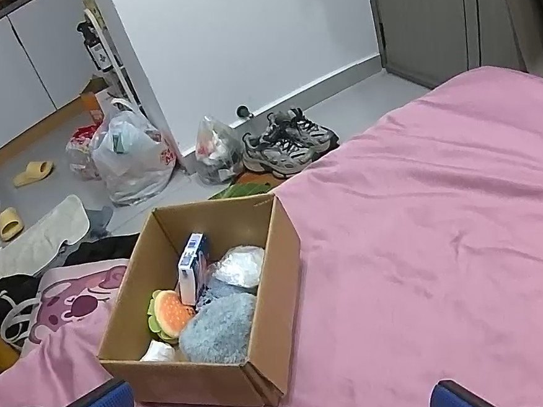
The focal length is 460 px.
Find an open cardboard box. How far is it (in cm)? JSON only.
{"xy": [198, 386], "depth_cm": 38.9}
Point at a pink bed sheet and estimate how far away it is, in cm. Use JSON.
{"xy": [515, 247], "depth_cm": 44.3}
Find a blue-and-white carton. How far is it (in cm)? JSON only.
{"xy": [192, 263], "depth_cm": 47.4}
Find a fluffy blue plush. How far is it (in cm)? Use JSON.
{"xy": [218, 337], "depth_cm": 38.3}
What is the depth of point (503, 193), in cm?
49.5
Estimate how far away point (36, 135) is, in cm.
216.3
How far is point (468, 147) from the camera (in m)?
0.56
